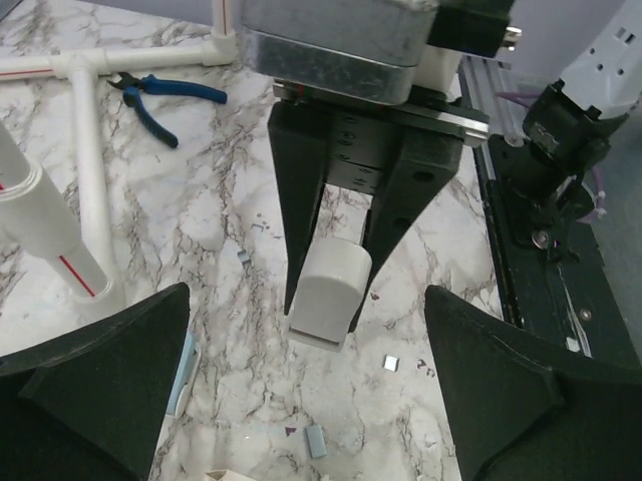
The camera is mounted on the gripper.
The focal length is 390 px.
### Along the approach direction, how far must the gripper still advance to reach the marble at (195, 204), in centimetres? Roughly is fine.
Estimated 23 cm.

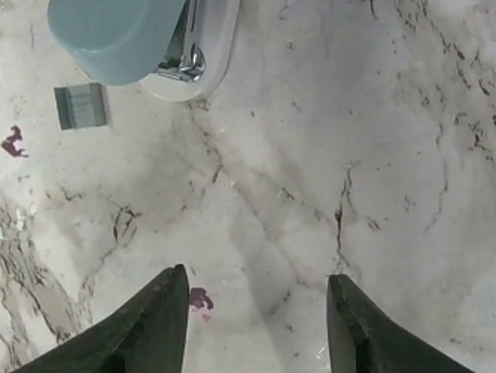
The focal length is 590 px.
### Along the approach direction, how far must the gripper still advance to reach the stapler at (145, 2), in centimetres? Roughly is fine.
Estimated 3 cm.

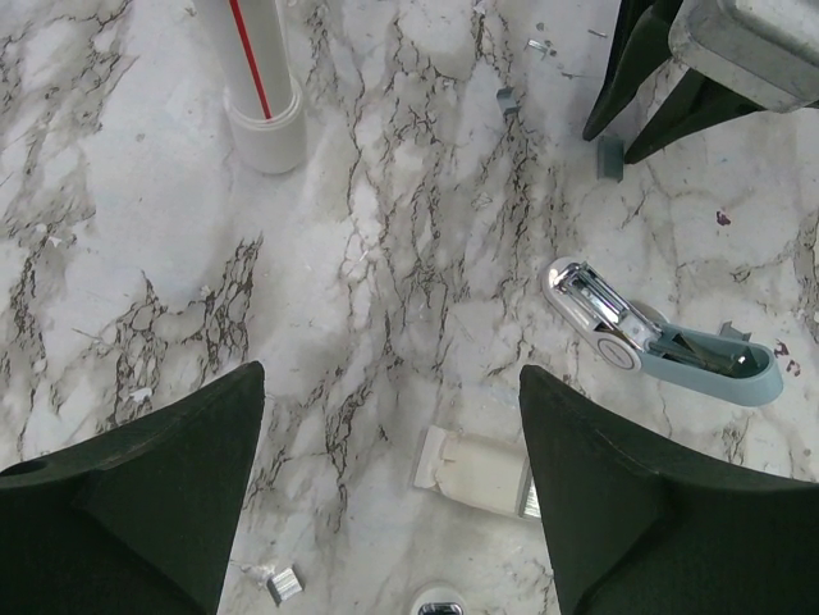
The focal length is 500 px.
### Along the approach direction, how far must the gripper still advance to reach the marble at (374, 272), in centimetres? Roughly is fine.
Estimated 10 cm.

